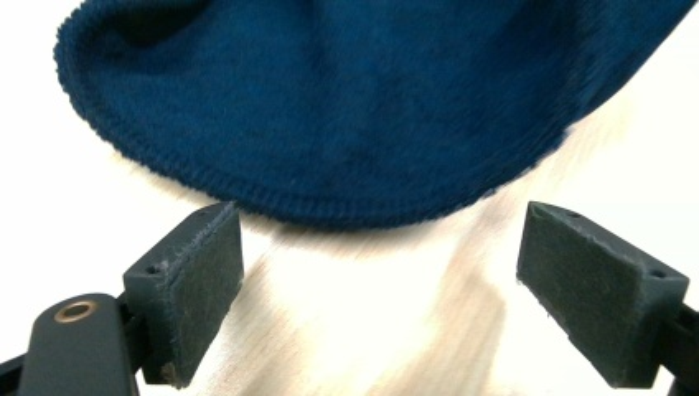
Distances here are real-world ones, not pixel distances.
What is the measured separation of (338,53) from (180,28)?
2.53 inches

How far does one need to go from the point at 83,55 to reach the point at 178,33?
0.04m

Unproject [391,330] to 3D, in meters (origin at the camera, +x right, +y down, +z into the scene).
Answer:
(0.012, 0.038, 0.103)

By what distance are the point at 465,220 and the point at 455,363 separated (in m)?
0.04

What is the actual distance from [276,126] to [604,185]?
0.383 ft

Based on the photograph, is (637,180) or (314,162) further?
(637,180)

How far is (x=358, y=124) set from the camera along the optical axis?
111 mm

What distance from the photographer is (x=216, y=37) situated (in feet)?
0.46

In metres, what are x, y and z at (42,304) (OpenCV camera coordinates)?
(-0.088, 0.030, 0.102)

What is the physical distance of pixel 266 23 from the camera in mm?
145

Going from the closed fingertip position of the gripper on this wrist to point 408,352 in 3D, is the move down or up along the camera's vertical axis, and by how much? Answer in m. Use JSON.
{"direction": "down", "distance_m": 0.036}

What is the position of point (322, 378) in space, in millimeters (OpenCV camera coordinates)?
(-7, 49, 97)

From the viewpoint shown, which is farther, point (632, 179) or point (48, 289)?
point (632, 179)

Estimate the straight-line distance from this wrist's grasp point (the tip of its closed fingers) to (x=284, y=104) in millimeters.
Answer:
51

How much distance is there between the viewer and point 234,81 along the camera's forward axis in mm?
127

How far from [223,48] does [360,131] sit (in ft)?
0.22

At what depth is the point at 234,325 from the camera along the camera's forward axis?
10.2 cm

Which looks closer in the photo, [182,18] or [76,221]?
[76,221]

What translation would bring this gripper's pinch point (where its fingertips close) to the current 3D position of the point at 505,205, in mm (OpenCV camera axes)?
(44, -5, 9)

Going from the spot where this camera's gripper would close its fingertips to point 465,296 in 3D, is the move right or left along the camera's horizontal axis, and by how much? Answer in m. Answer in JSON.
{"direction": "right", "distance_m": 0.026}

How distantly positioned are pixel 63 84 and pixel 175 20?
4.7 centimetres

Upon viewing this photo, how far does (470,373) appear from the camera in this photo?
0.10 m

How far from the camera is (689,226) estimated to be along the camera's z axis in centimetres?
12.1

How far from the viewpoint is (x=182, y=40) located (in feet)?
0.45

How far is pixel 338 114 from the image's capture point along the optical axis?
11.4 cm
